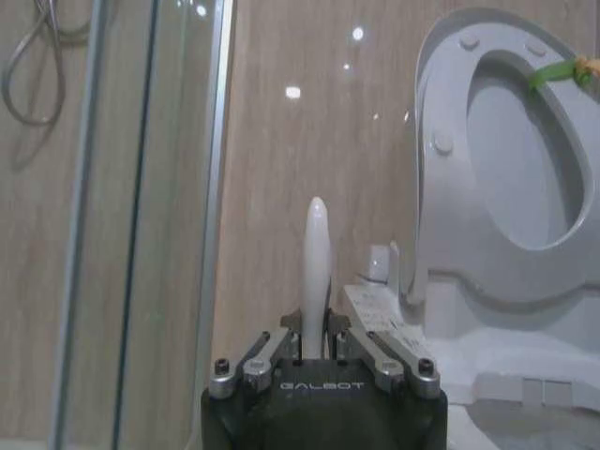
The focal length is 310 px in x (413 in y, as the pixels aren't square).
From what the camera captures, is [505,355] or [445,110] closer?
[505,355]

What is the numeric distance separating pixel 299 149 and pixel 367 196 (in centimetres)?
21.9

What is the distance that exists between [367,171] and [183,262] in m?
0.54

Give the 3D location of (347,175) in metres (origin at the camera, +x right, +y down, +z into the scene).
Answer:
(0.126, -0.113, 0.859)

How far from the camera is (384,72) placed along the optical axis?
0.89m

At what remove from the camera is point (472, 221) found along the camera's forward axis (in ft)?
1.60

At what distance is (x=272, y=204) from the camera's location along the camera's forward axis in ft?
2.79

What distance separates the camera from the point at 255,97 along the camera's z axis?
0.87 metres

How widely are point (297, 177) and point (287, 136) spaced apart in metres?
0.10

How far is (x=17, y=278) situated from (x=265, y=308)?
62.4cm

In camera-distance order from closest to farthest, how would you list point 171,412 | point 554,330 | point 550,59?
point 554,330 → point 550,59 → point 171,412

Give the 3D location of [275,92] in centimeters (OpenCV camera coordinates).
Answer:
(-8.1, -29.7, 87.7)

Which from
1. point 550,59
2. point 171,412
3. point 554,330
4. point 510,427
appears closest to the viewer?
point 510,427

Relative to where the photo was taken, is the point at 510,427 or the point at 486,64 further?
the point at 486,64

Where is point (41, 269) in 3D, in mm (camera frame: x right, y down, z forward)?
(-663, 78, 761)

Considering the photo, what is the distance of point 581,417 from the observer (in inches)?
17.74

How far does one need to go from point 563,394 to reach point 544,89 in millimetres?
413

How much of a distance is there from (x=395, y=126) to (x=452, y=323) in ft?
1.66

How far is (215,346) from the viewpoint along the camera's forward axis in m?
0.82

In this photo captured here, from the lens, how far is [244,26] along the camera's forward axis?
34.87 inches

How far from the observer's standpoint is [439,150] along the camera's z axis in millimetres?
516

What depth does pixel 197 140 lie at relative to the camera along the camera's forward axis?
794 mm

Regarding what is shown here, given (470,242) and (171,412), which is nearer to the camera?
(470,242)
